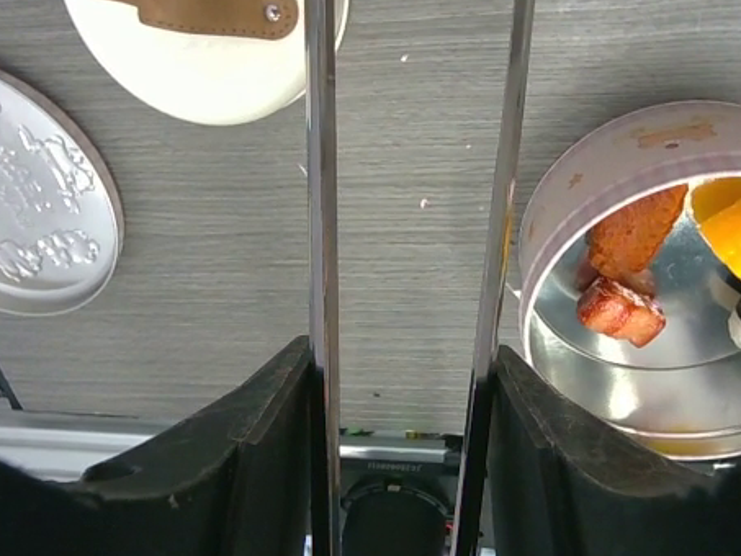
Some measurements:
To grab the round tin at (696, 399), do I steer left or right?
right

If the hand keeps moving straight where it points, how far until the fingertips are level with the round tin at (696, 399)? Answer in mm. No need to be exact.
66 mm

